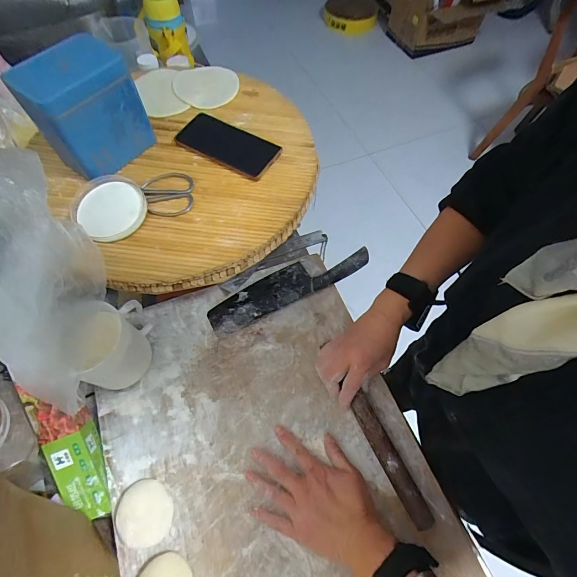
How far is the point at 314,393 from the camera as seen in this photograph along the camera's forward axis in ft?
1.559

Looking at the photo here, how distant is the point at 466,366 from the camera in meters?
0.257

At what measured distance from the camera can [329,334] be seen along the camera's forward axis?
51.2 cm

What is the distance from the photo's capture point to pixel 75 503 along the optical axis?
15.85 inches

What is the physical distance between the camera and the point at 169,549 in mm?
390

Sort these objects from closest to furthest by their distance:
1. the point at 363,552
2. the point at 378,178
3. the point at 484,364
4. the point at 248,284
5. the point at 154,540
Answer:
the point at 484,364
the point at 363,552
the point at 154,540
the point at 248,284
the point at 378,178

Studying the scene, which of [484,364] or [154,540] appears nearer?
[484,364]

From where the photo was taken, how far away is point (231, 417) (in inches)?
18.06

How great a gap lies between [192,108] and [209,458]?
0.550 meters

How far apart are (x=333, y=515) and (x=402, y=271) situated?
31.1 cm

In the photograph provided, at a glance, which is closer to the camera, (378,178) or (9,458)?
(9,458)

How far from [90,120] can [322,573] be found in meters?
0.624

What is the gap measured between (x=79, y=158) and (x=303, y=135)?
0.339 m

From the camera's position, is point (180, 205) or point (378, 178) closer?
point (180, 205)

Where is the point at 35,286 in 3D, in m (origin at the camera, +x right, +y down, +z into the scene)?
(-0.242, -0.002, 0.319)

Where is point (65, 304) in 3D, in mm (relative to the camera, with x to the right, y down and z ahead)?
(-251, 18, 375)

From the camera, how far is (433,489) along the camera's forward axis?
42.2 centimetres

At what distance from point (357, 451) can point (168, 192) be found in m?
0.450

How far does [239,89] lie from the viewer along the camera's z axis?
1.962ft

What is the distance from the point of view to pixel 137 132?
19.60 inches

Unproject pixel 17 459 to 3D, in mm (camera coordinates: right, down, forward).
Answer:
(-295, 186, 363)

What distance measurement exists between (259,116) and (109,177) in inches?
10.65

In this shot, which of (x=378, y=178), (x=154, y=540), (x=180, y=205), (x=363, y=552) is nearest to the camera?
(x=363, y=552)
